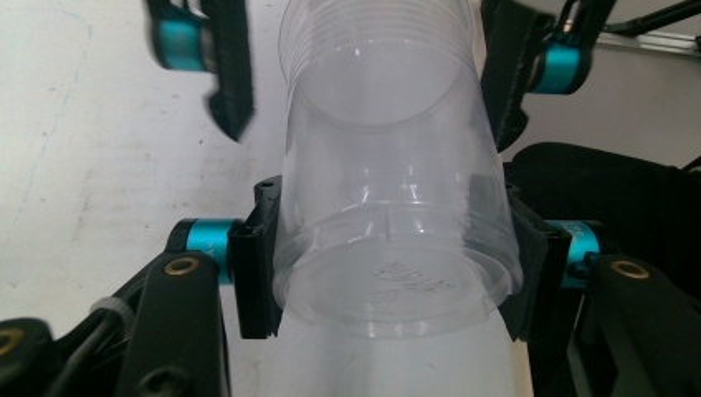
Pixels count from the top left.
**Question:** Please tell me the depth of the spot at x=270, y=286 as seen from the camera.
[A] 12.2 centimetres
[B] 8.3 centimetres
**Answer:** [B] 8.3 centimetres

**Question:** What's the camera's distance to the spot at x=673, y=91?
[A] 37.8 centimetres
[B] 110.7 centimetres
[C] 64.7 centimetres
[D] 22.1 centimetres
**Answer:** [B] 110.7 centimetres

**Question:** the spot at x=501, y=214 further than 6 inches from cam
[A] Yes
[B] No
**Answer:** [B] No

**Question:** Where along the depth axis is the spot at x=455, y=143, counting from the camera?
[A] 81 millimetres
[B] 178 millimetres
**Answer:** [A] 81 millimetres

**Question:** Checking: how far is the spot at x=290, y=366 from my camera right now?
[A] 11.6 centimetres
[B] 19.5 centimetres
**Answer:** [B] 19.5 centimetres

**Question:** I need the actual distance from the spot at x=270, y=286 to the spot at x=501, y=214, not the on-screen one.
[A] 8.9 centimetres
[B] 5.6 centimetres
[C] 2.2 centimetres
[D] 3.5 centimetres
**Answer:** [B] 5.6 centimetres

